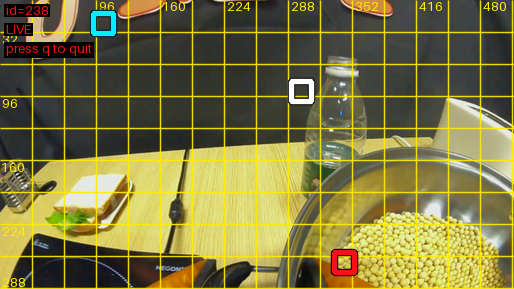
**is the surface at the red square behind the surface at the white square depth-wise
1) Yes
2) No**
2

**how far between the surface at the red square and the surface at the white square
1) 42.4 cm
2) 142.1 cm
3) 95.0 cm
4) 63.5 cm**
1

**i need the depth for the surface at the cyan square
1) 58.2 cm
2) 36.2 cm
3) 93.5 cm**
2

